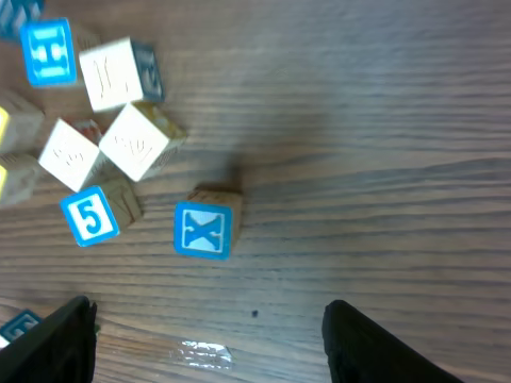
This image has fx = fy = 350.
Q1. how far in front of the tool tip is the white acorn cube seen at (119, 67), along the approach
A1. 11.2cm.

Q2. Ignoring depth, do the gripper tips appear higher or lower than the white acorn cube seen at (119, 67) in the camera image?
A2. Lower.

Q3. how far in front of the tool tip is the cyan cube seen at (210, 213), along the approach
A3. 8.4cm.

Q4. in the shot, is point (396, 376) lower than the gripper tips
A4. Yes.

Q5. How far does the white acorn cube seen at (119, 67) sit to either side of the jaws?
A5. Left by 5.0cm.

